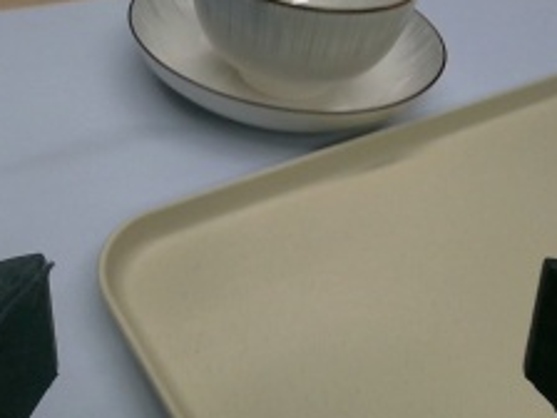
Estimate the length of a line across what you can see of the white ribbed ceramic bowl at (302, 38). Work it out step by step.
Actual span ≈ 9.6 cm
Opposite edges: (202, 26), (404, 26)
Span in the image = 404 - 202 = 202 px
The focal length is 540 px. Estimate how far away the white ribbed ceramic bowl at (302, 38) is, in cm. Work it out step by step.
Distance = focal length * actual span / span in the image = 540 * 9.6 / 202 = 25.7 cm
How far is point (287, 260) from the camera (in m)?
0.225
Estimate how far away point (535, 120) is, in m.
0.319
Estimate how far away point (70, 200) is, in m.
0.239
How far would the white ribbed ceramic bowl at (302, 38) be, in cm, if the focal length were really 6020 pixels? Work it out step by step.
Distance = focal length * actual span / span in the image = 6020 * 9.6 / 202 = 286.1 cm
